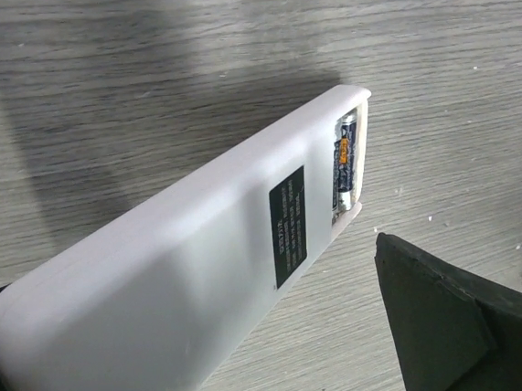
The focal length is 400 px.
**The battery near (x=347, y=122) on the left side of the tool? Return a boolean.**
false

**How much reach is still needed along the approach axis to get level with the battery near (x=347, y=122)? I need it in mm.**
roughly 21 millimeters

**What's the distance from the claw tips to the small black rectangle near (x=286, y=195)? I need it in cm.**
roughly 4.4 centimeters

